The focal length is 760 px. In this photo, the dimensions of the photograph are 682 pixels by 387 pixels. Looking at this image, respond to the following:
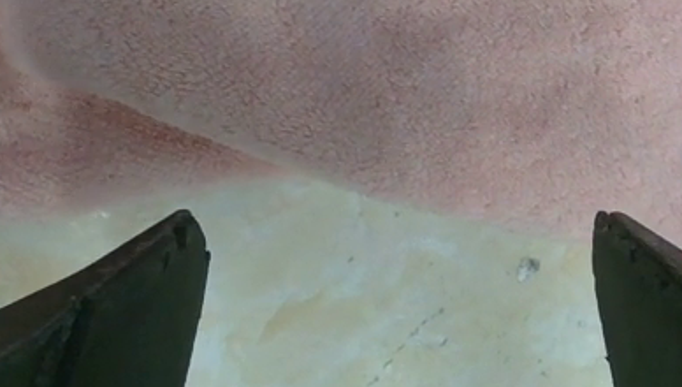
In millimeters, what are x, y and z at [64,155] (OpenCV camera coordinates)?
(-62, -9, 176)

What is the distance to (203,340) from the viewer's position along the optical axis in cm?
20.8

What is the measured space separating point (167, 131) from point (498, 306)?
0.407ft

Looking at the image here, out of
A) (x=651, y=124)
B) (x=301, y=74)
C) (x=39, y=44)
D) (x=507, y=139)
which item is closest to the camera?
(x=39, y=44)

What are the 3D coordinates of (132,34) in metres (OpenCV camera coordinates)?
(-0.046, -0.036, 0.171)

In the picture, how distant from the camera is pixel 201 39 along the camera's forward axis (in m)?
0.177

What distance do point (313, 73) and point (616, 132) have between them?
0.354ft

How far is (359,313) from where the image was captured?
8.89 inches

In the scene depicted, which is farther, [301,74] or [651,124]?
[651,124]

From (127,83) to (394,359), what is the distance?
0.388ft

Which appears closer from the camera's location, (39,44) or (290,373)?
(39,44)

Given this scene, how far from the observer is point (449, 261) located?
0.761ft

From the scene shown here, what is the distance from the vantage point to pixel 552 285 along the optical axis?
254 millimetres

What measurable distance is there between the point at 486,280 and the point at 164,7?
13.1 centimetres

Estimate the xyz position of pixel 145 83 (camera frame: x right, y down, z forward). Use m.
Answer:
(-0.044, -0.025, 0.175)

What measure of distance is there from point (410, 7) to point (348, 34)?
0.060ft

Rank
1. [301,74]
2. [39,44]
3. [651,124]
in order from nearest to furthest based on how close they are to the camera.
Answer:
1. [39,44]
2. [301,74]
3. [651,124]

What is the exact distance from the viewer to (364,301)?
0.225 m

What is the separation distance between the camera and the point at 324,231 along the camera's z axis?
0.211 meters

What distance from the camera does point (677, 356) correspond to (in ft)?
0.341

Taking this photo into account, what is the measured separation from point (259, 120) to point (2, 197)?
0.197 ft

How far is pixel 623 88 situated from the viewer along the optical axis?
9.22 inches

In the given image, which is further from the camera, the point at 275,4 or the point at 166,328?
the point at 275,4
